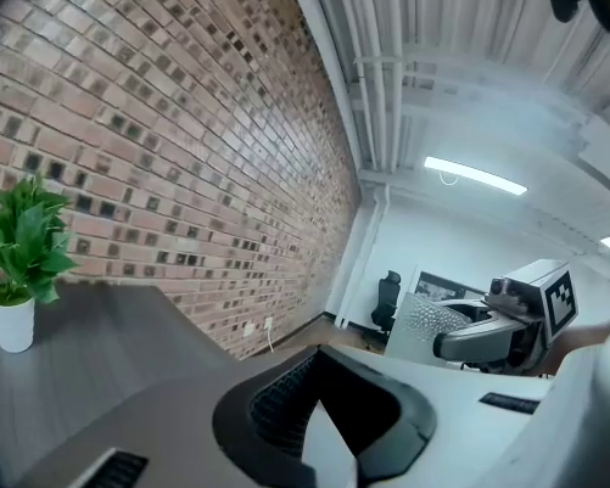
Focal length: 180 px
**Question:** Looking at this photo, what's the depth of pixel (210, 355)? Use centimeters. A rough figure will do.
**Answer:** 38

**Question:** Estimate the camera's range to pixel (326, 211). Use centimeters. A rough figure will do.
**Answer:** 194

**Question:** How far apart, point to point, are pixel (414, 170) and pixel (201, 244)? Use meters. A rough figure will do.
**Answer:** 2.74

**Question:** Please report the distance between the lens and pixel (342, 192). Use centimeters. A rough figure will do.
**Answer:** 223

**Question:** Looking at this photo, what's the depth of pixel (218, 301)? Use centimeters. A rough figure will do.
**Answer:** 94

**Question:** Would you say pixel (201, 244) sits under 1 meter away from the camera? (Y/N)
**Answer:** Y

